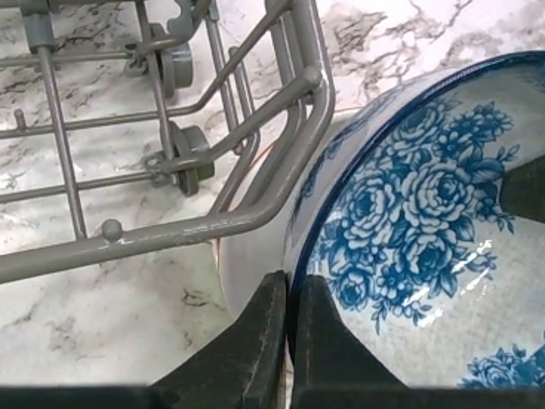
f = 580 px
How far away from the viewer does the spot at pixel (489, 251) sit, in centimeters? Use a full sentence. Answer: Measured from the camera, the spot at pixel (489, 251) is 19 centimetres away.
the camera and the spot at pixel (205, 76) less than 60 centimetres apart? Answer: yes
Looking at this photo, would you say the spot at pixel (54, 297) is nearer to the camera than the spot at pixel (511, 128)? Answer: no
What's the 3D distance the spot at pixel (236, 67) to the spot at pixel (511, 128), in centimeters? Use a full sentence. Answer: A string stretched from the spot at pixel (236, 67) to the spot at pixel (511, 128) would measure 10 centimetres.
